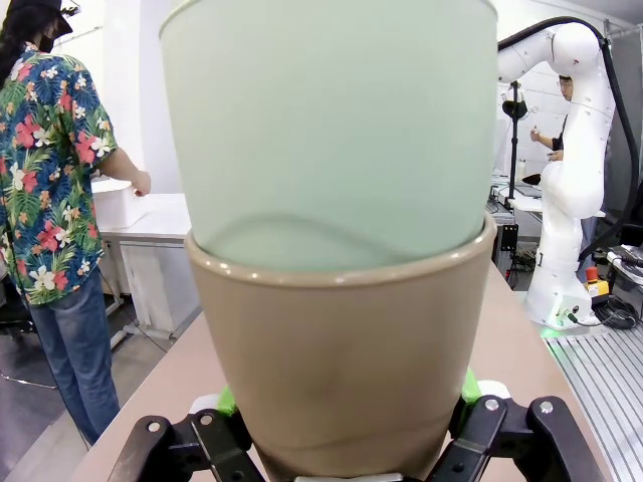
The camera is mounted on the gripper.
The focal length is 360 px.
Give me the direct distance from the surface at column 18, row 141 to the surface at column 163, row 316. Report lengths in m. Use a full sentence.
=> The surface at column 163, row 316 lies at a distance from the surface at column 18, row 141 of about 1.69 m.
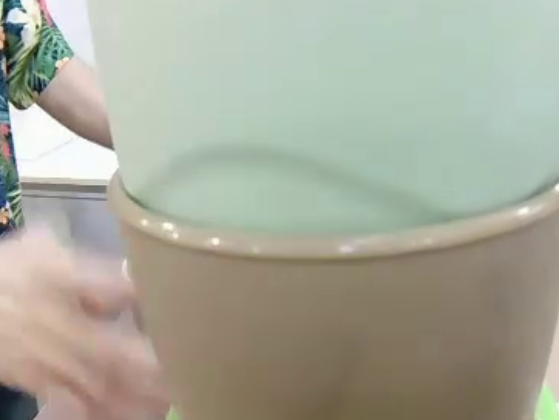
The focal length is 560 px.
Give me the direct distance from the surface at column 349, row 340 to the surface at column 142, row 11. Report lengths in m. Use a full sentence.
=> The surface at column 142, row 11 lies at a distance from the surface at column 349, row 340 of about 0.05 m.
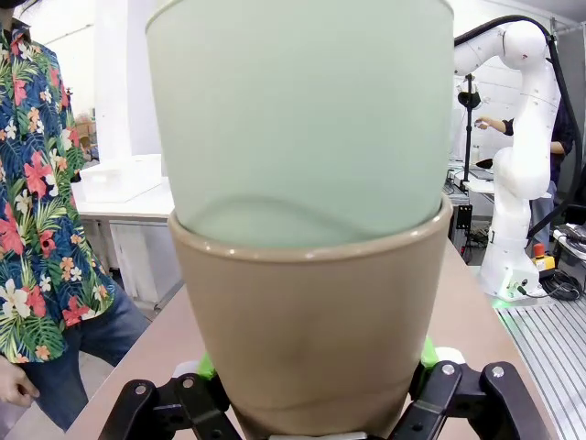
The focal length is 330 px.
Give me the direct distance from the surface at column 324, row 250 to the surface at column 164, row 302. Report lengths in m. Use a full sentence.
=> The surface at column 164, row 302 lies at a distance from the surface at column 324, row 250 of about 2.43 m.
